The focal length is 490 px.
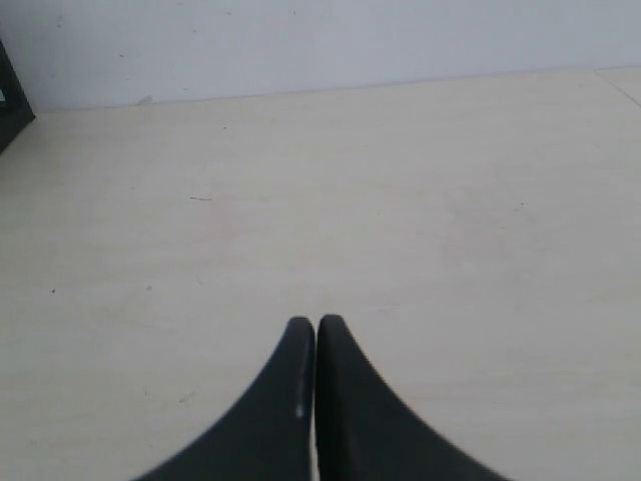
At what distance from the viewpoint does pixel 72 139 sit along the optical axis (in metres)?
0.59

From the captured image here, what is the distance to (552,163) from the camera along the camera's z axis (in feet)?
1.54

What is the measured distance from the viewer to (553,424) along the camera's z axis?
10.29 inches

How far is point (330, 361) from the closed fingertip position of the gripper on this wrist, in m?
0.03

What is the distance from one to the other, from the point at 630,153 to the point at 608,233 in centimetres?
13.9

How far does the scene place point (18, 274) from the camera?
1.304 ft

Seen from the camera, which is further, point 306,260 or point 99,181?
point 99,181

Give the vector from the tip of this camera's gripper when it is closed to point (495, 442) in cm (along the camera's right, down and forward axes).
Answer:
(9.1, 8.3, 13.6)

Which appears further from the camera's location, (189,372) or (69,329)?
(69,329)

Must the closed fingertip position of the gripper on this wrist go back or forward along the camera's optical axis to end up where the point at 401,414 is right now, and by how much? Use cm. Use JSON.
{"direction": "back", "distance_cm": 4.4}

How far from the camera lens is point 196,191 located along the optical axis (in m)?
0.48

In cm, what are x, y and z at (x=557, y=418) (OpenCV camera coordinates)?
(12.6, 10.5, 26.4)

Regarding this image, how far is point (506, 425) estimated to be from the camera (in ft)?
0.86

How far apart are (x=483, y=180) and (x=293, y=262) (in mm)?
197

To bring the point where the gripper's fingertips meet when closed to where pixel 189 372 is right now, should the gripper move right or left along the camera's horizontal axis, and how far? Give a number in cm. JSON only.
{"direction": "left", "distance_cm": 7.9}

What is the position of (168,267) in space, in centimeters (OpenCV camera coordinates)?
(-11.8, 3.7, 39.0)

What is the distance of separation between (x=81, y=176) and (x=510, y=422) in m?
0.46

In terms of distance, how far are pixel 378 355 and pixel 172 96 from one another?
49.5cm

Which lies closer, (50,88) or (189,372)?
(189,372)

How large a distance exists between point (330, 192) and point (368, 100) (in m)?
0.21

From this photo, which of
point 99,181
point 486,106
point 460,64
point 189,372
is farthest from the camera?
point 460,64

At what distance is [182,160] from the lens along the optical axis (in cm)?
53.1

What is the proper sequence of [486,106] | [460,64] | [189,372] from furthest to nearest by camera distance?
[460,64]
[486,106]
[189,372]

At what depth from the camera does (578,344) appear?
301 mm

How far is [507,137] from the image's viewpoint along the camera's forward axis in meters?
0.52

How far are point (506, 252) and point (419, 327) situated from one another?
103 millimetres

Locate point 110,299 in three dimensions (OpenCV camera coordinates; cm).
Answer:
(-15.3, 5.8, 36.5)
